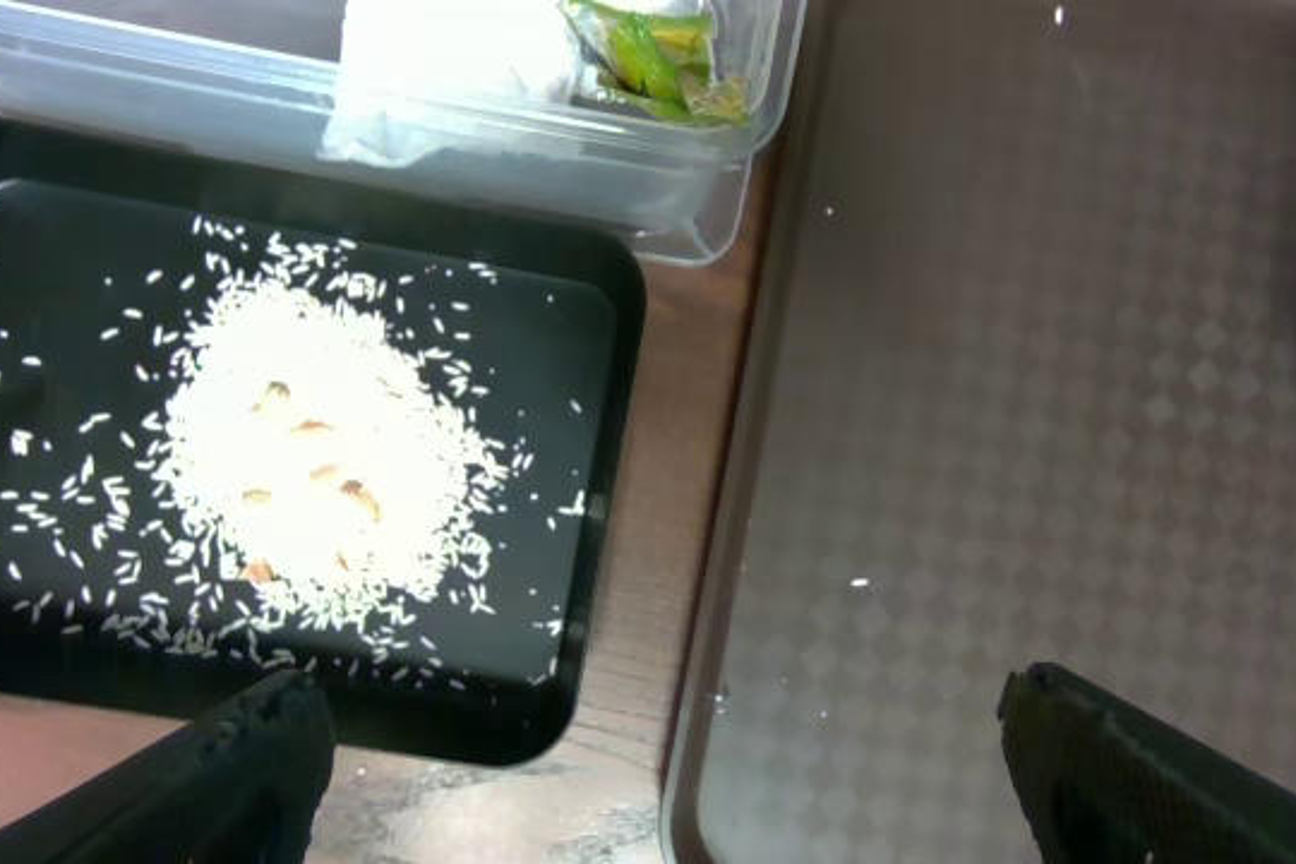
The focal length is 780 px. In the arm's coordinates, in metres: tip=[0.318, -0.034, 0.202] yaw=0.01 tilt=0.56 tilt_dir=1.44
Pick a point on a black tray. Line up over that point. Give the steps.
Black tray: at (39, 214)
Going straight down, the gripper lands at: (608, 572)
Offset right in the picture ≈ -0.224 m
Offset up in the picture ≈ 0.135 m
Picture right, in the arm's axes = (cos(yaw), sin(yaw)) = (cos(0.01), sin(0.01)) = (1.000, 0.010)
Picture up, in the arm's axes = (-sin(yaw), cos(yaw)) = (-0.010, 1.000)
Move = offset right * picture right + offset up * picture up = -0.224 * (1.000, 0.010) + 0.135 * (-0.010, 1.000) = (-0.225, 0.133) m
Goal = tip + move = (0.318, -0.034) + (-0.225, 0.133) = (0.093, 0.099) m
Distance to move = sqrt((-0.225)^2 + 0.133^2) = 0.261 m
Already lined up (within 0.02 m)? 0.261 >= 0.02, so no
